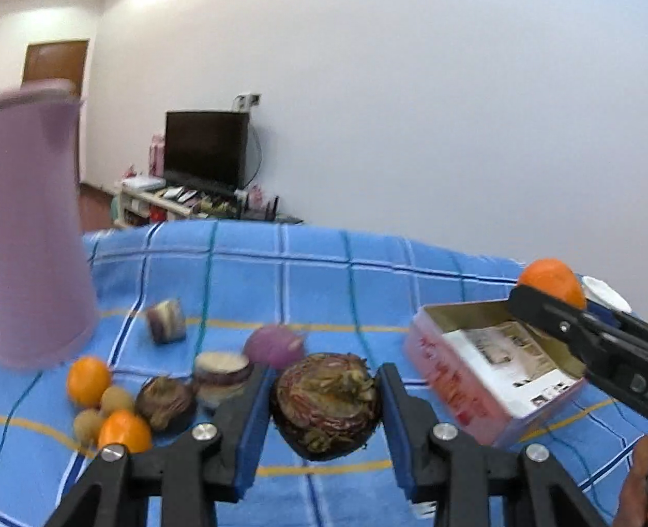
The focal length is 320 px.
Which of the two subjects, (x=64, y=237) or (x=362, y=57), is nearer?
(x=64, y=237)

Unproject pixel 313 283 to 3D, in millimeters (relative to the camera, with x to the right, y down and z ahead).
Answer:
(-12, 22, 344)

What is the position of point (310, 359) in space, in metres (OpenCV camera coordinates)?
(-0.005, 0.033, 0.107)

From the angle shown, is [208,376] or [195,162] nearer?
[208,376]

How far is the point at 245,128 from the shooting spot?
1.570 metres

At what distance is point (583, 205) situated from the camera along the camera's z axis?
3.152 ft

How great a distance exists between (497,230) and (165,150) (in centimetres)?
206.6

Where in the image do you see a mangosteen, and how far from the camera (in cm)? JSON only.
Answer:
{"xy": [326, 407], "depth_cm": 9.4}

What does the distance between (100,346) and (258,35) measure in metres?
1.905

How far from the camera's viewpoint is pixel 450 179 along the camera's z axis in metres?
1.250

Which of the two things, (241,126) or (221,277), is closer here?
(221,277)

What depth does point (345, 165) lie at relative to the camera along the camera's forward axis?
148.2cm

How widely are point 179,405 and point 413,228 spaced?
134.7 centimetres

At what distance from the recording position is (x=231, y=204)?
1613 millimetres

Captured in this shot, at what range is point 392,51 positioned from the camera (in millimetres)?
1192

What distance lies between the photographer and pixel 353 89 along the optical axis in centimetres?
134.5

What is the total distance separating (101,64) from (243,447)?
13.829 ft

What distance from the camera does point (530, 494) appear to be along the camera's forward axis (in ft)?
0.147
